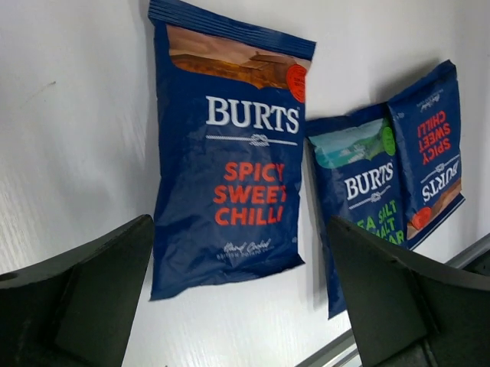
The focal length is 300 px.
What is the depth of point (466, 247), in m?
0.481
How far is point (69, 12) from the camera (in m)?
0.171
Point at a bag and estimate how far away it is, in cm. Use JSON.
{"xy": [230, 76], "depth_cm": 19.9}
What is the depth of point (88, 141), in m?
0.185
